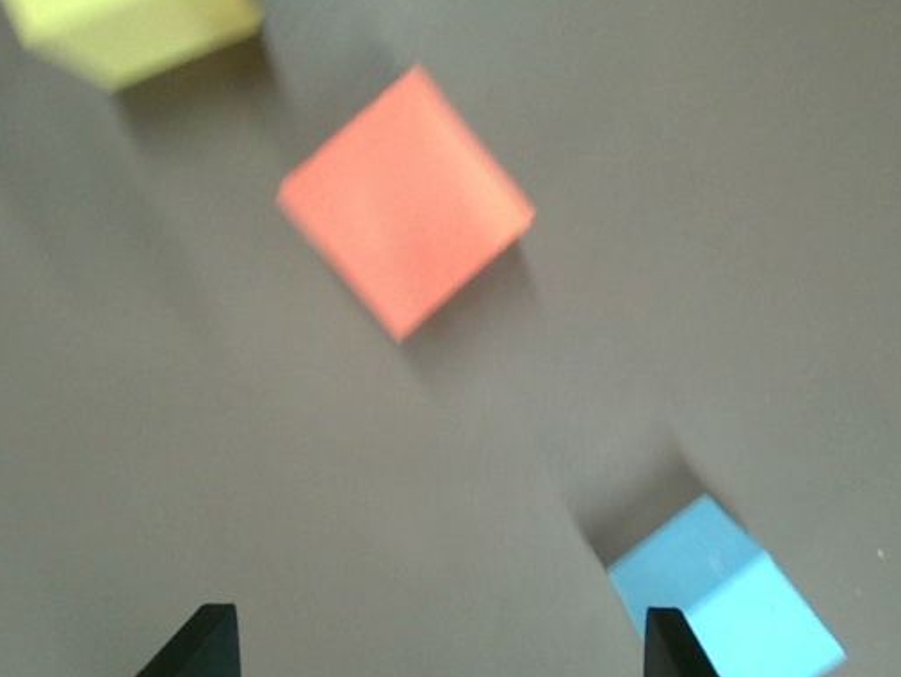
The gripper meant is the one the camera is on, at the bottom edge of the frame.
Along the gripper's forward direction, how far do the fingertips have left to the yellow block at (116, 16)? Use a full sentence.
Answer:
The forward distance from the fingertips along the tool axis to the yellow block at (116, 16) is 6.6 cm.
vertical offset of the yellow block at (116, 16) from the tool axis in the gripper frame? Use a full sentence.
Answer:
The TCP, moving up or down in gripper coordinates to center on the yellow block at (116, 16), needs to go 17.3 cm up.
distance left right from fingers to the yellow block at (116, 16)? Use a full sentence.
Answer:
The lateral shift required before the jaws line up with the yellow block at (116, 16) is 10.6 cm left.
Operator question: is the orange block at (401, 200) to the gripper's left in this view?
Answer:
Yes.
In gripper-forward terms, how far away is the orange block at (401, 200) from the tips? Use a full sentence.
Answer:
The axial distance from the jaws to the orange block at (401, 200) is 7.0 cm.
